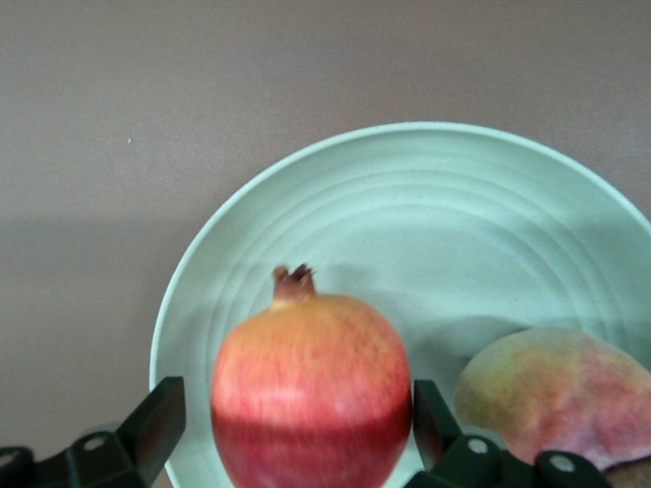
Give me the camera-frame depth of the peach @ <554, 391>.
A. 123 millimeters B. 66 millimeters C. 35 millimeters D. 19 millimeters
A.
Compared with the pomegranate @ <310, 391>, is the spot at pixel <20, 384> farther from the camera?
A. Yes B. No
A.
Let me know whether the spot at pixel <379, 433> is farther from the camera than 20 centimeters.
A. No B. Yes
A.
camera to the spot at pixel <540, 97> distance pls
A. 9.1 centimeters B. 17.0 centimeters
B.
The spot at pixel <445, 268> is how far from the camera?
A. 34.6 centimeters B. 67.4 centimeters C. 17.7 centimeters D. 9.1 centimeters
C.
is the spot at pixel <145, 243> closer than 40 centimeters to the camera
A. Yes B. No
A.
